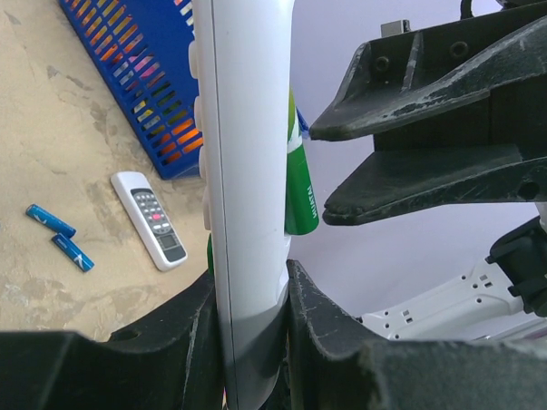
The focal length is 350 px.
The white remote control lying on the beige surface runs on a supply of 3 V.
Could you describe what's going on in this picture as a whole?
A long white object rises through the middle of the view between black gripper fingers at the bottom, while another set of black jaws reaches in from the right. On a beige surface to the left are a white remote, two small blue cylinders that look like batteries, and a blue slatted basket with colourful things inside. Part of a green cylindrical item peeks out from behind the white object.
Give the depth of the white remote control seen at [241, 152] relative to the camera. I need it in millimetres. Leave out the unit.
74
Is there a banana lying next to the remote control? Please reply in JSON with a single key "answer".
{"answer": "no"}
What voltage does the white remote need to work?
The white remote needs 3 V.
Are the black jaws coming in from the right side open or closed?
The jaws on the right are open.
